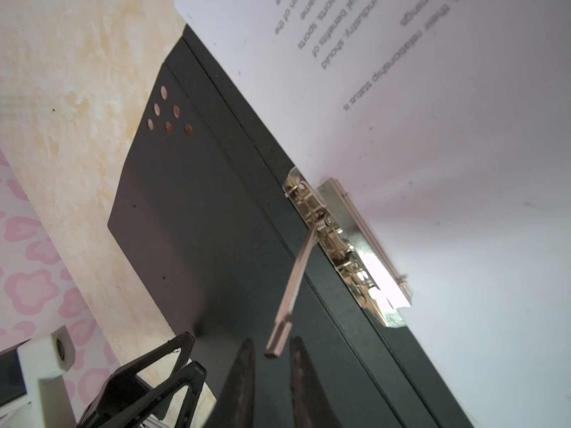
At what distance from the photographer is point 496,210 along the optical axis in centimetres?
9.4

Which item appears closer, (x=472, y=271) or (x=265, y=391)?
(x=472, y=271)

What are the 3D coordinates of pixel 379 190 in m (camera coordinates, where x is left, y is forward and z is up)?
(-0.042, 0.112, 0.010)

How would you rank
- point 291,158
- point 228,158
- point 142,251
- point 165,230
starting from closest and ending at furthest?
point 291,158
point 228,158
point 165,230
point 142,251

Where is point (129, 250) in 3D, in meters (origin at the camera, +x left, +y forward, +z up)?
(0.188, 0.278, -0.042)

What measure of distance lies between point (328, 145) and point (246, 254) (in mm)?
94

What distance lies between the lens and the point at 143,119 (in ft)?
0.60

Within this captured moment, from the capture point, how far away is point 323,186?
124mm

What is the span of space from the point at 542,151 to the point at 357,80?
0.215 ft

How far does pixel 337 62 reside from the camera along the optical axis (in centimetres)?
10.3

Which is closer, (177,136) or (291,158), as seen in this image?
(291,158)

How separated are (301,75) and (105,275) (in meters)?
0.41

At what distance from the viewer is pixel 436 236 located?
107 millimetres

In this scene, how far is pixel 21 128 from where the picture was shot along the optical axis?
1.129 ft

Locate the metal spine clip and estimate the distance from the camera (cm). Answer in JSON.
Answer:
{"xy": [345, 245], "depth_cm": 12.9}

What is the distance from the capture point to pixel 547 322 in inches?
3.85

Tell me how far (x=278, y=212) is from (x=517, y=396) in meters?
0.14

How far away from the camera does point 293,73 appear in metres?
0.11
